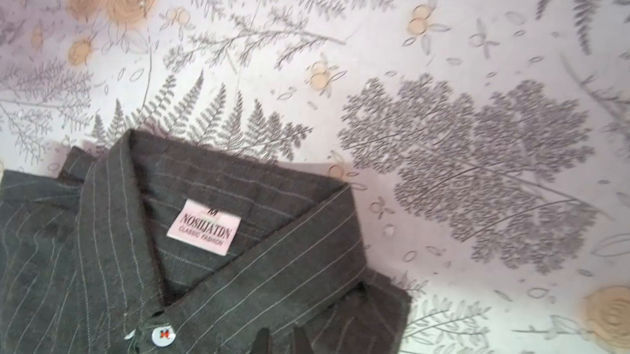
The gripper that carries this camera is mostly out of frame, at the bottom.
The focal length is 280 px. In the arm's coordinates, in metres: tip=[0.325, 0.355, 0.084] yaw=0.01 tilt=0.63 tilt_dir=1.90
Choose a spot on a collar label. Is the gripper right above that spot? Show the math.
Collar label: at (206, 227)
Where the gripper would land: (298, 310)
Offset right in the image ≈ -0.050 m
Offset up in the image ≈ 0.037 m
Image right, in the arm's axes = (cos(yaw), sin(yaw)) = (cos(0.01), sin(0.01)) = (1.000, 0.010)
Image up, in the arm's axes = (-sin(yaw), cos(yaw)) = (-0.010, 1.000)
Move = offset right · image right + offset up · image up = -0.050 · (1.000, 0.010) + 0.037 · (-0.010, 1.000) = (-0.050, 0.036) m
New position = tip + move = (0.325, 0.355) + (-0.050, 0.036) = (0.275, 0.391) m
Length of the move = √((-0.050)² + 0.036²) = 0.062 m
Lined up (within 0.02 m)? 0.062 ≥ 0.02, so no
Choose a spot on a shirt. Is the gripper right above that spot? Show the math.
Shirt: at (88, 276)
Where the gripper would land: (298, 310)
Offset right in the image ≈ -0.120 m
Offset up in the image ≈ 0.012 m
Image right, in the arm's axes = (cos(yaw), sin(yaw)) = (cos(0.01), sin(0.01)) = (1.000, 0.010)
Image up, in the arm's axes = (-sin(yaw), cos(yaw)) = (-0.010, 1.000)
Move = offset right · image right + offset up · image up = -0.120 · (1.000, 0.010) + 0.012 · (-0.010, 1.000) = (-0.120, 0.011) m
New position = tip + move = (0.325, 0.355) + (-0.120, 0.011) = (0.205, 0.366) m
Length of the move = √((-0.120)² + 0.011²) = 0.121 m
Lined up (within 0.02 m)? 0.121 ≥ 0.02, so no
